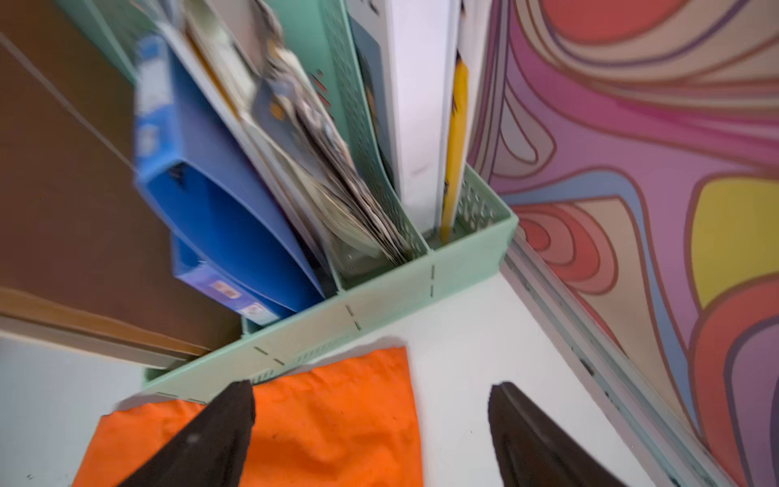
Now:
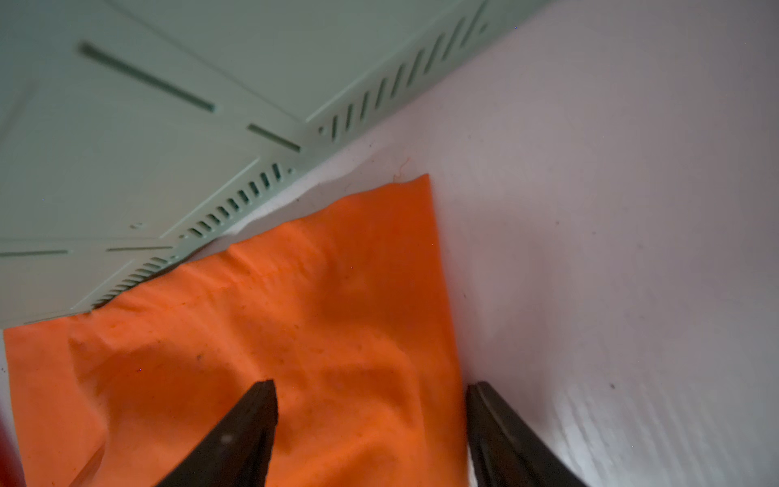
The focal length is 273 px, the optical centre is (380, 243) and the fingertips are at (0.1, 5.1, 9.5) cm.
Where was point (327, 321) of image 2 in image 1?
[360, 410]
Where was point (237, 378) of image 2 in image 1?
[301, 444]
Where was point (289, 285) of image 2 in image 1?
[344, 390]
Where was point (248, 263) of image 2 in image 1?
[323, 377]
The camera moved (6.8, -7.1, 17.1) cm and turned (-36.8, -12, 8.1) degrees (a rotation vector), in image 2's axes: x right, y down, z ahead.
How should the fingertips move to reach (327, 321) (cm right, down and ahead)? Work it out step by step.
Match in image 1: (360, 410)
Lens distortion: small, but non-square pixels can throw off triangulation
Estimated depth ≈ 11.0 cm
Right of the camera ≈ -2.1 cm
Down from the camera ≈ 2.9 cm
Offset = (right, down, depth) − fingertips = (-2.1, 2.9, 11.0) − (0.1, 5.1, 9.5) = (-2.2, -2.2, 1.5) cm
Is that point where the fingertips would close? no
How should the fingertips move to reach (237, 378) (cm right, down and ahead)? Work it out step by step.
Match in image 1: (301, 444)
Lens distortion: small
With the camera's turn undone = (301, 444) rotated by (36.8, 12, -8.1) degrees = (383, 242)
Shift in x = 383 − 237 = 146 px
Pixels from centre = 383 − 380 = 3 px
Depth = (focal length × move right − pixels from centre × move ahead) ÷ shift = (273 × 6.8 − 3 × 17.1) ÷ 146 = (1856.4 − 51.3) ÷ 146 = 1805.1 ÷ 146 = 12.4 cm
Right of the camera ≈ -6.5 cm
Down from the camera ≈ 5.7 cm
Offset = (right, down, depth) − fingertips = (-6.5, 5.7, 12.4) − (0.1, 5.1, 9.5) = (-6.6, 0.6, 2.9) cm
Is that point where the fingertips would close? no
